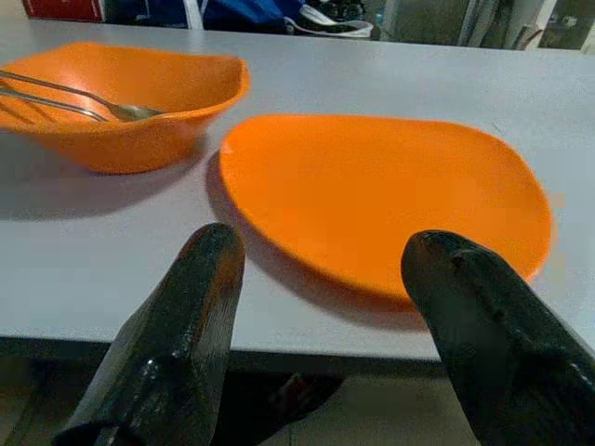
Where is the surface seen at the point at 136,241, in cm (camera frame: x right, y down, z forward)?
(-9.1, 1.2, 21.1)

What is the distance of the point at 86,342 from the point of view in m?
0.159

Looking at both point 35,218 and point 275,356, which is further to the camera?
point 35,218

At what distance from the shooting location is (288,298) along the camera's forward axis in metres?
0.182

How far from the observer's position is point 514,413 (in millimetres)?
62

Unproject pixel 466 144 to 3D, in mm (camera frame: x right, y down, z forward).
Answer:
(141, -63, 315)

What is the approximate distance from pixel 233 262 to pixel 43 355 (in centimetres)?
13.1

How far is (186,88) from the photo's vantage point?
12.80 inches

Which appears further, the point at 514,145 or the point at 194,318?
the point at 514,145

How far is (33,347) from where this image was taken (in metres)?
0.161

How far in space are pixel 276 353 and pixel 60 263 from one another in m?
0.123

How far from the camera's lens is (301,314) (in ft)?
0.574

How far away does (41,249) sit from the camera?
0.661 ft

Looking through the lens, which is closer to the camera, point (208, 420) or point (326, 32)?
point (208, 420)

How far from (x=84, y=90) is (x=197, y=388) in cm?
33.0

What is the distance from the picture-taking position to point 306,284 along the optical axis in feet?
0.619
